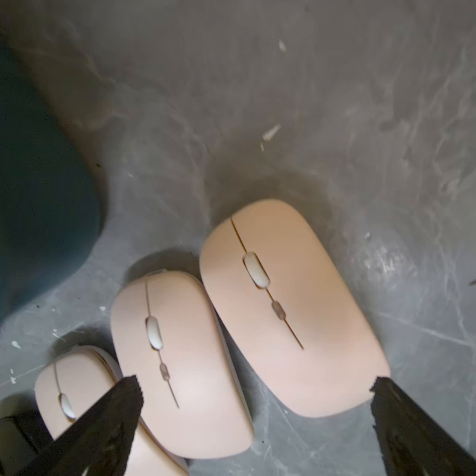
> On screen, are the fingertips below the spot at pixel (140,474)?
no
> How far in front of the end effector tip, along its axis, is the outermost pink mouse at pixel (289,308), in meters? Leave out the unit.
0.030
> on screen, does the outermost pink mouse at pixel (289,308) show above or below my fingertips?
above
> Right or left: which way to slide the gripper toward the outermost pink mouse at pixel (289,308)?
right
